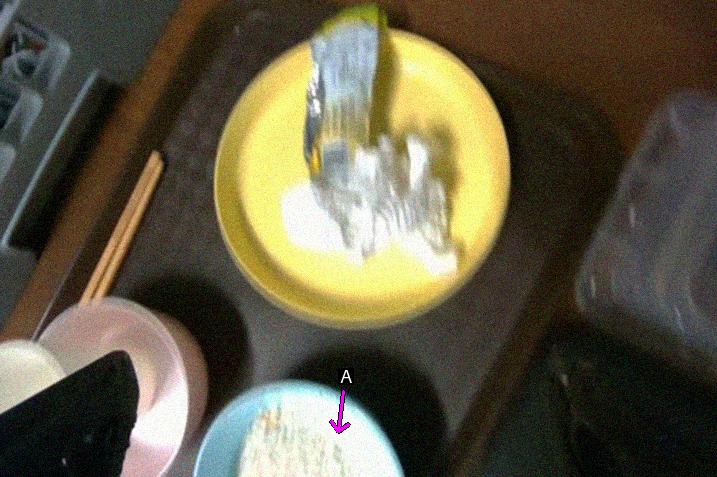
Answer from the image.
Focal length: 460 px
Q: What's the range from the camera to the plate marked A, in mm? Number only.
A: 275
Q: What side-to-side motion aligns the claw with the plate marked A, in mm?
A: right by 4
